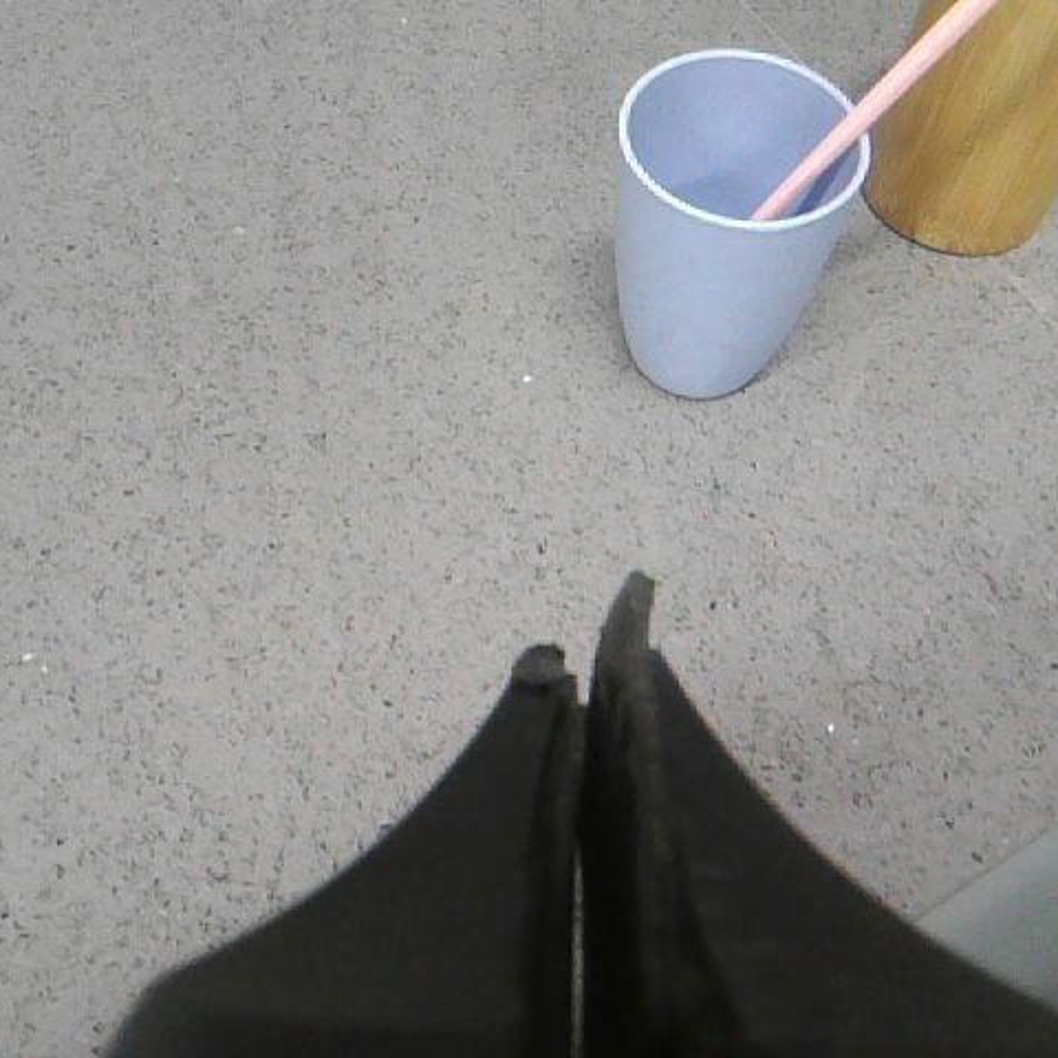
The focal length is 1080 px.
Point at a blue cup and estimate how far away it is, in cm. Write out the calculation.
Pixel: (717, 285)
Edge pixels: (734, 388), (748, 51)
Span in the image = sqrt((748 - 734)^2 + (388 - 51)^2) = 337 px
True span: about 11.5 cm
Depth = focal length * true span / span in the image = 1080 * 11.5 / 337 = 36.9 cm
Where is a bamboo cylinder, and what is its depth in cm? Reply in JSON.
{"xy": [986, 137], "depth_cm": 41.1}
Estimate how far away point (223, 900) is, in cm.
30.9
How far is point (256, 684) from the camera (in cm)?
34.3
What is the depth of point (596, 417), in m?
0.405
